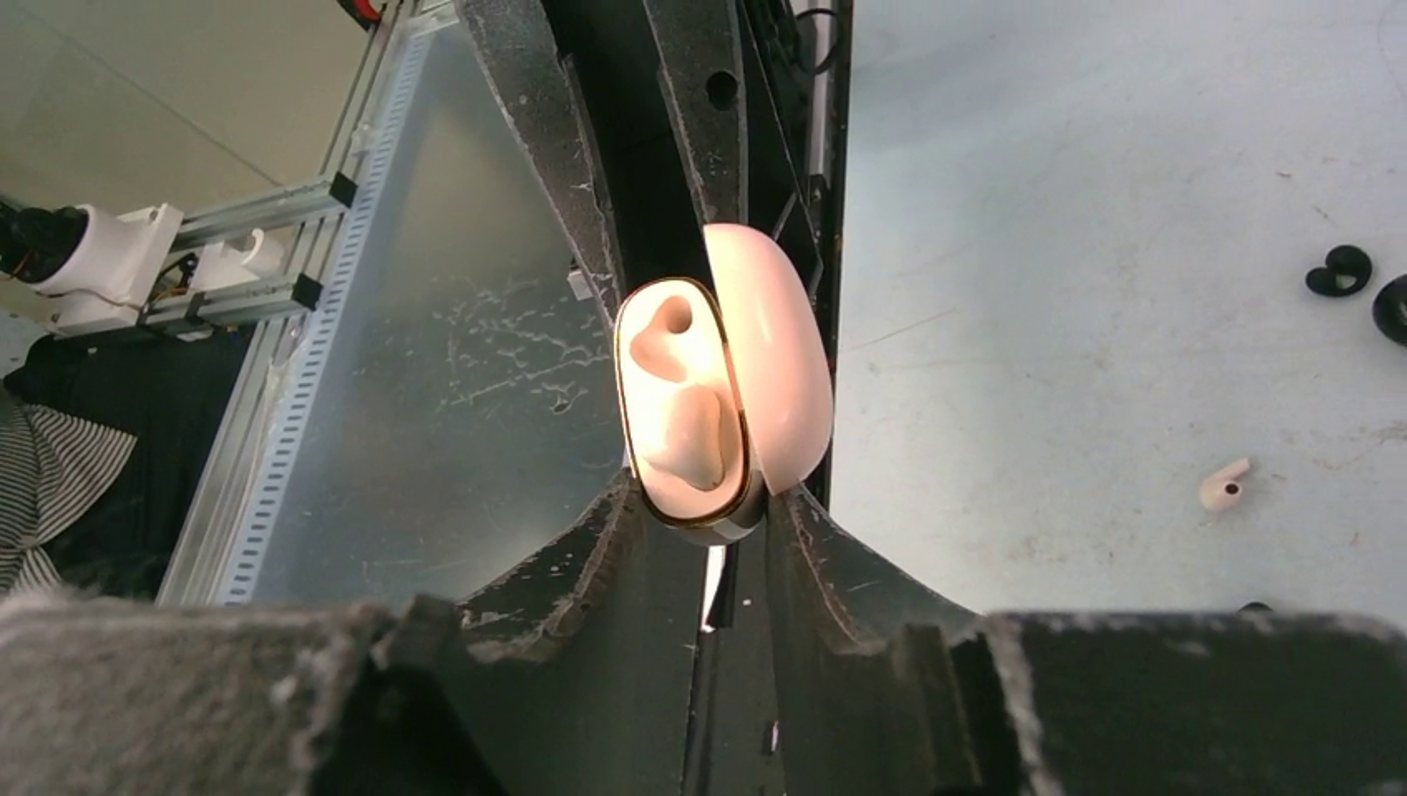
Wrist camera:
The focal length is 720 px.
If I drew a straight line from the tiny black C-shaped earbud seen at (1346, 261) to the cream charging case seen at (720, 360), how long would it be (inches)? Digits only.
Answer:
15.4
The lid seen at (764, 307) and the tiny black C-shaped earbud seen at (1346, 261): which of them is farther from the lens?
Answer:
tiny black C-shaped earbud
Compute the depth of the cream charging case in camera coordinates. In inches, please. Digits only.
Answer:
5.2
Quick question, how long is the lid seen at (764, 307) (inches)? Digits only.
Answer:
1.8
